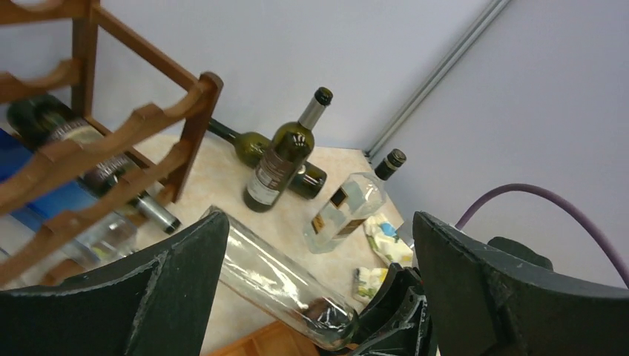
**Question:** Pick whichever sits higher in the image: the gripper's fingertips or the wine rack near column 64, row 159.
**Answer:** The wine rack near column 64, row 159.

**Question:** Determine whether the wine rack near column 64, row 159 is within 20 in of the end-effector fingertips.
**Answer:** Yep.

